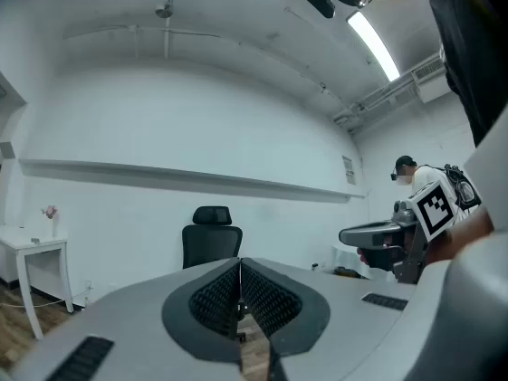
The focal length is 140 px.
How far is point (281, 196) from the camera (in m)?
1.567
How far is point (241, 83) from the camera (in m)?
1.545
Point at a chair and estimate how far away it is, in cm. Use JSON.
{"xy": [211, 239], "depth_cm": 107.4}
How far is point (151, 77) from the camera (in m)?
1.116
